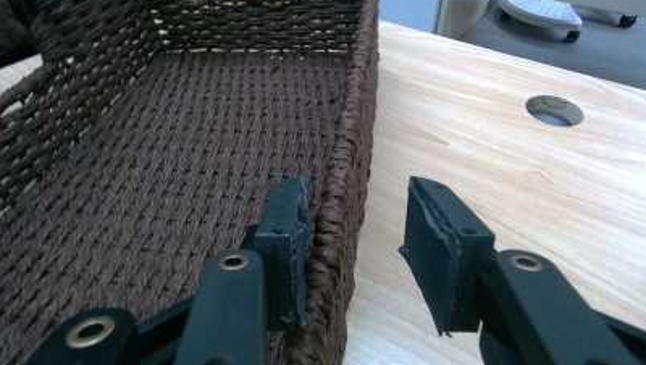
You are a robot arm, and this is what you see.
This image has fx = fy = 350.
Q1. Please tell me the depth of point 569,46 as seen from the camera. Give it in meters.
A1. The depth is 1.568 m.

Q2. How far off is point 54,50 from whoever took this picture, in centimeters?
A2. 28.5 cm.

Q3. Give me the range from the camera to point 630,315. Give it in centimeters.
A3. Roughly 19.7 cm from the viewpoint.

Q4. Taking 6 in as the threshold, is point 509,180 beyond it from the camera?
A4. Yes.

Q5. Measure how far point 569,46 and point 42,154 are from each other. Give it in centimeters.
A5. About 195.4 cm.

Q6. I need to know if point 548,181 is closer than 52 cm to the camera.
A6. Yes.

